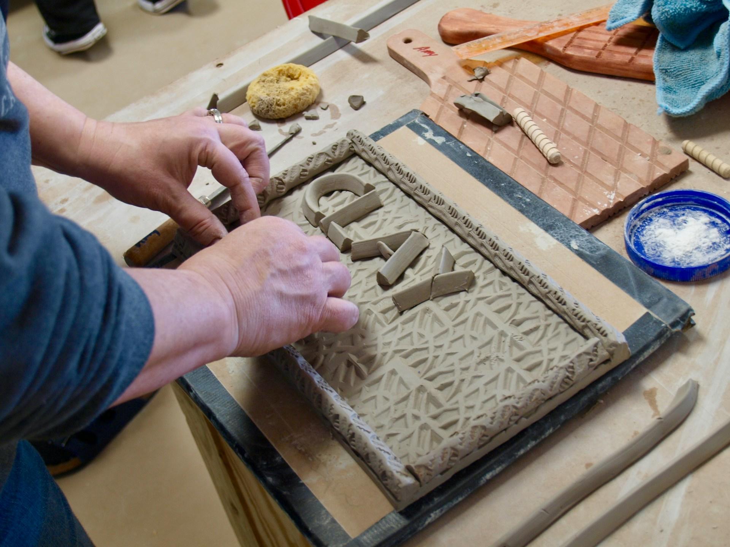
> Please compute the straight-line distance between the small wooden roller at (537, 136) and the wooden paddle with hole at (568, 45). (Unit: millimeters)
around 173 millimeters
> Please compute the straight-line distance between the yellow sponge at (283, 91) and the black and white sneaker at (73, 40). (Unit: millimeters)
around 1059 millimeters
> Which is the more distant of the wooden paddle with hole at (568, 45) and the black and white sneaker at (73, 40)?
the black and white sneaker
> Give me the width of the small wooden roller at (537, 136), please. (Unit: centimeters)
around 1.6 centimeters
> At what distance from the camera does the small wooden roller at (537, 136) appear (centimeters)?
around 112.3 centimeters
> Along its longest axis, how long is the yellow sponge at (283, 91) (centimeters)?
around 9.0 centimeters
